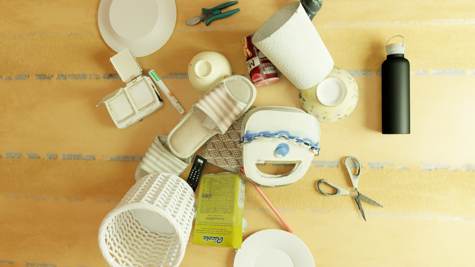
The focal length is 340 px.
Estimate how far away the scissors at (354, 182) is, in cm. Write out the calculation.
Opposite edges: (344, 161), (383, 207)
Actual span across the view: about 14.8 cm
Apparent span = sqrt((383 - 344)^2 + (207 - 161)^2) = 60 px
Depth = focal length * actual span / apparent span = 340 * 14.8 / 60 = 83.9 cm
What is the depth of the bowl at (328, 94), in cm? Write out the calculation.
Opposite edges: (305, 111), (354, 78)
Actual span across the view: about 14.4 cm
Apparent span = sqrt((354 - 305)^2 + (111 - 78)^2) = 59 px
Depth = focal length * actual span / apparent span = 340 * 14.4 / 59 = 83.0 cm
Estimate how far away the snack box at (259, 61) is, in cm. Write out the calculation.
Opposite edges: (251, 34), (266, 86)
Actual span across the view: about 13.3 cm
Apparent span = sqrt((266 - 251)^2 + (86 - 34)^2) = 54 px
Depth = focal length * actual span / apparent span = 340 * 13.3 / 54 = 83.7 cm
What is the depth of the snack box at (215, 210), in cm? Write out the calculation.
Opposite edges: (225, 172), (216, 246)
Actual span across the view: about 18.5 cm
Apparent span = sqrt((225 - 216)^2 + (246 - 172)^2) = 75 px
Depth = focal length * actual span / apparent span = 340 * 18.5 / 75 = 83.9 cm
